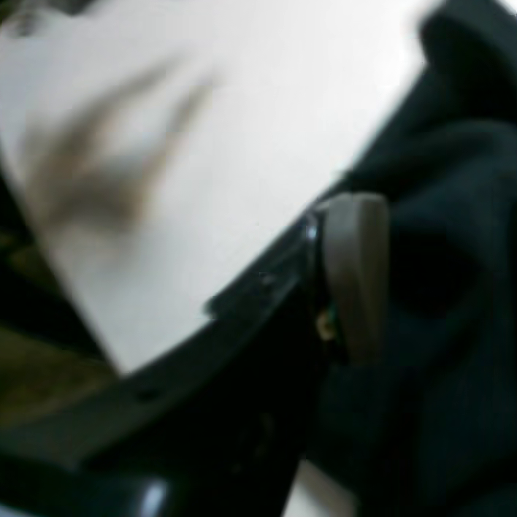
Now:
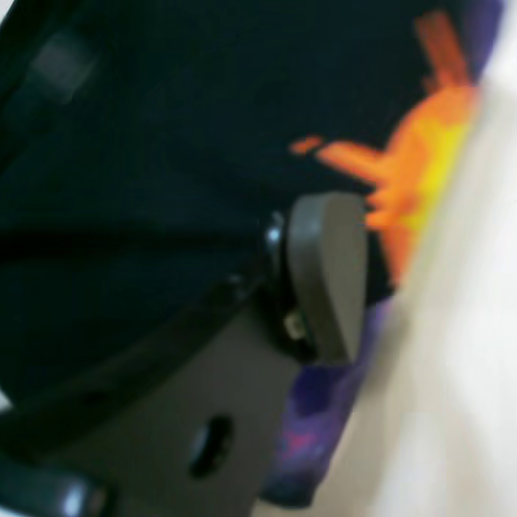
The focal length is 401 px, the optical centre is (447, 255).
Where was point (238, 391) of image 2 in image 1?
on the gripper
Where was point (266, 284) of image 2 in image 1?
on the gripper
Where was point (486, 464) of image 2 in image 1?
out of view
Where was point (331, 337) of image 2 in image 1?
on the gripper
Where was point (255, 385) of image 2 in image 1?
on the gripper
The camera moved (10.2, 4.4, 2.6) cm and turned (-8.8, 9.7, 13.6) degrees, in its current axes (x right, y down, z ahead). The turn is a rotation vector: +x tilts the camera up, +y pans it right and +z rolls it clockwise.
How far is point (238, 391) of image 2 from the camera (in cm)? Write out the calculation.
In image 1: it moves with the camera, so can't triangulate
Depth ≈ 7.1 cm
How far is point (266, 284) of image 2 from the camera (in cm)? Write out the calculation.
In image 1: it moves with the camera, so can't triangulate
Depth ≈ 8.1 cm
